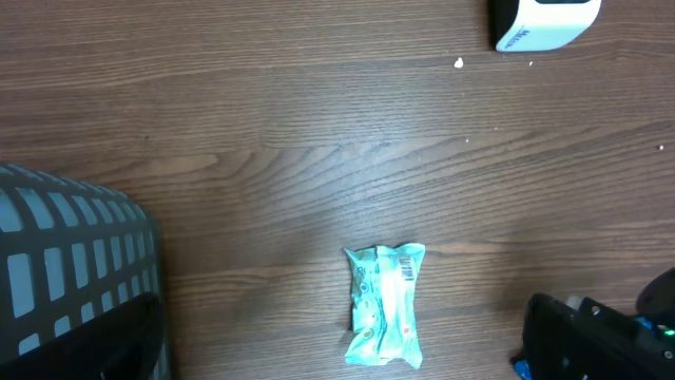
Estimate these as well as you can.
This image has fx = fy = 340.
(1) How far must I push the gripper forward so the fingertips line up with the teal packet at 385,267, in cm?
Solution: About 21 cm
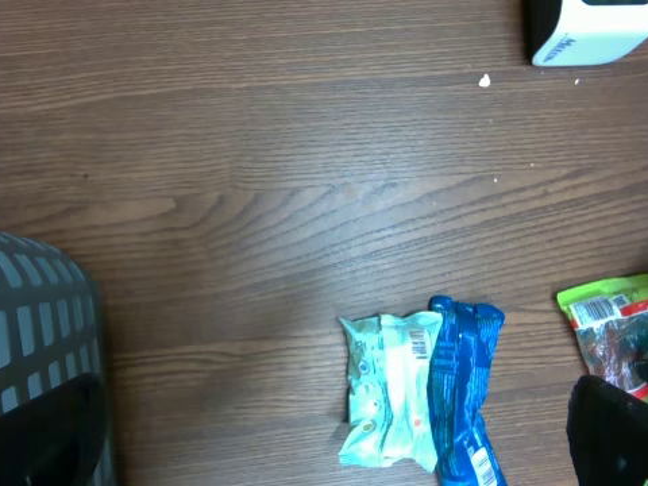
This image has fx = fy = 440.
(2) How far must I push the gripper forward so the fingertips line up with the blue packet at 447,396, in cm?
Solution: About 19 cm
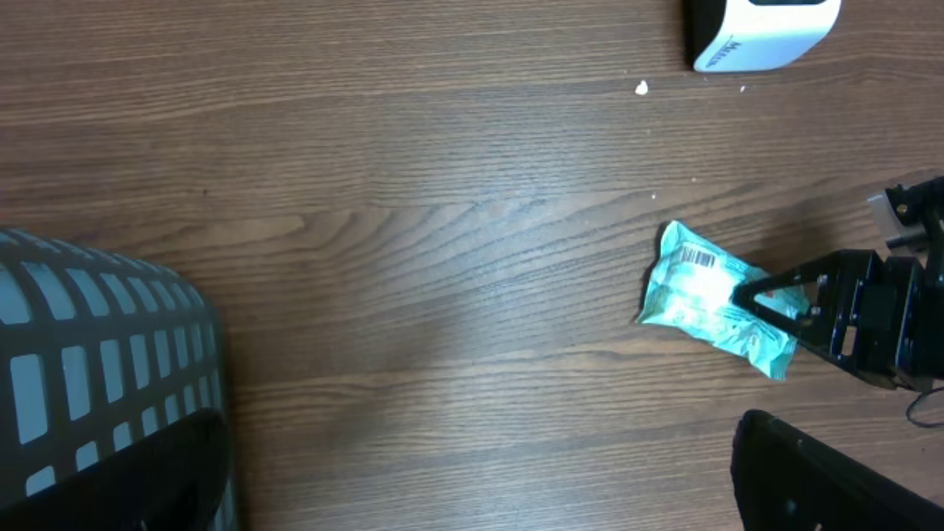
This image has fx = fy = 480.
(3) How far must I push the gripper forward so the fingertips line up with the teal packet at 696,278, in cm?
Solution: About 26 cm
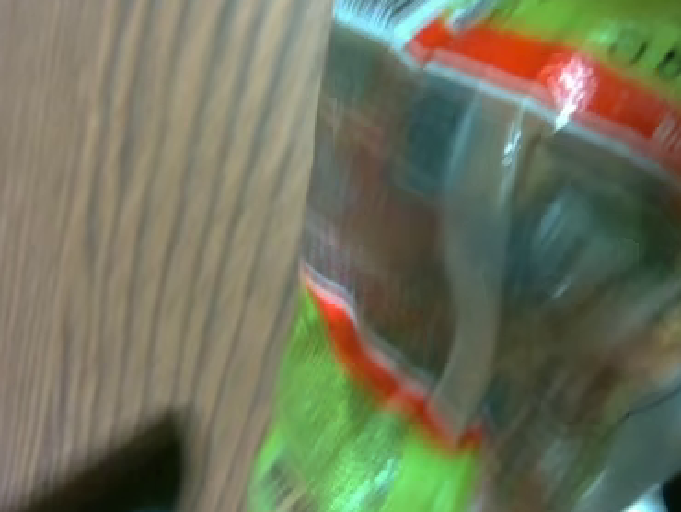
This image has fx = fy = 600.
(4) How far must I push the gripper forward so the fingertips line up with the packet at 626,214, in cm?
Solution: About 4 cm
